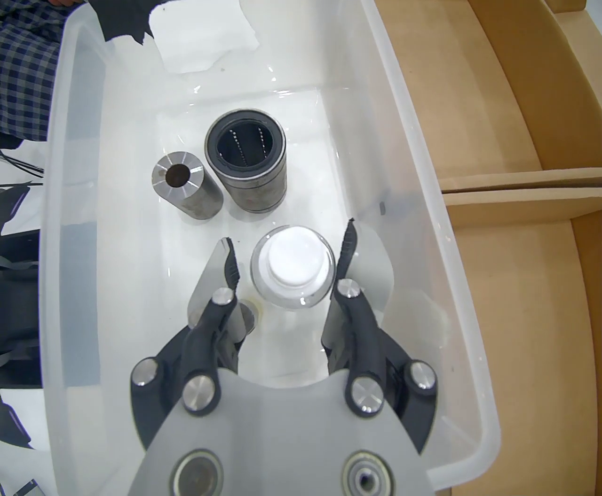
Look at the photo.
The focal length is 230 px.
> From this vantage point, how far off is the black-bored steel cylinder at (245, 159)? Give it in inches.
6.7 inches
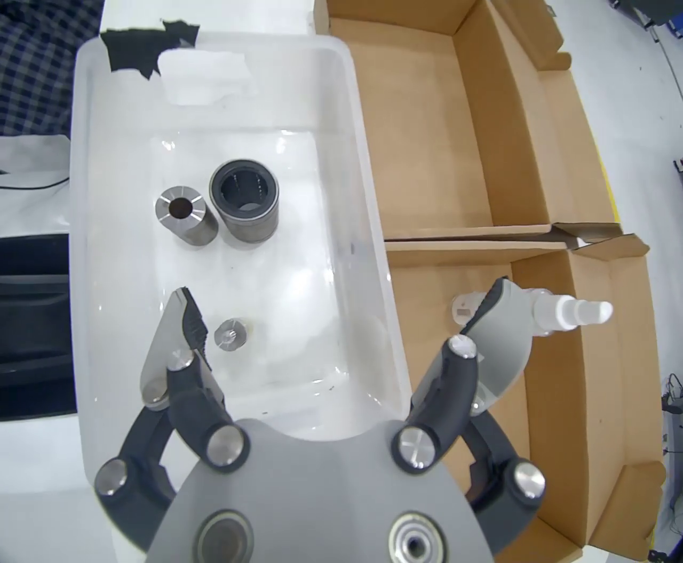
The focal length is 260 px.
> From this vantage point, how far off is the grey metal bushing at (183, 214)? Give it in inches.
8.2 inches
